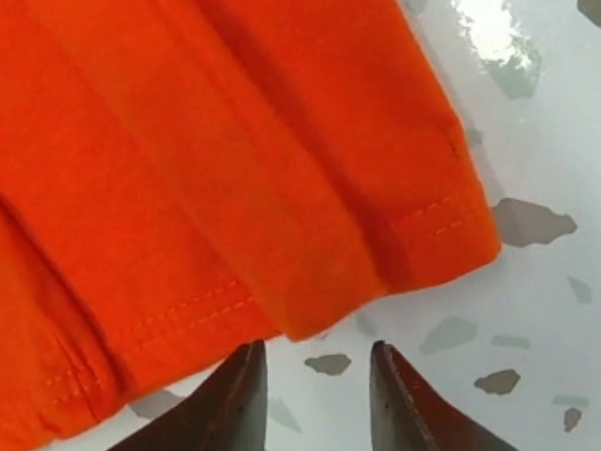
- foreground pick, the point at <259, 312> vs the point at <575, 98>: the point at <575, 98>
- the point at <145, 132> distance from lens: 17.3cm
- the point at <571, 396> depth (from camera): 19.8cm
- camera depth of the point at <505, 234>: 18.1cm
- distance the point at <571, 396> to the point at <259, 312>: 9.3cm
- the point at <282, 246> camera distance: 17.7cm
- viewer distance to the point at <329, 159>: 17.3cm
